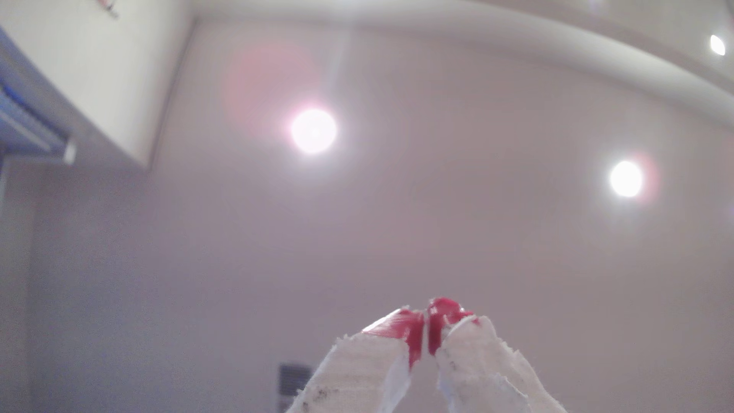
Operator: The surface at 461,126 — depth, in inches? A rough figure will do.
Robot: 41 inches
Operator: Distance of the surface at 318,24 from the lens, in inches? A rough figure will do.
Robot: 42 inches
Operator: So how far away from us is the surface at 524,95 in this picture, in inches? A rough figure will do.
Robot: 42 inches
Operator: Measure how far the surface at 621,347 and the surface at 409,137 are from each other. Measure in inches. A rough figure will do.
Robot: 29 inches
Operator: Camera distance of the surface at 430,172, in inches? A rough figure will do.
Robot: 40 inches
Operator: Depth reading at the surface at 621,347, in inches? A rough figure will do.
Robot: 39 inches
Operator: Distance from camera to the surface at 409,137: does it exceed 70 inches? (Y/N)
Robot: N
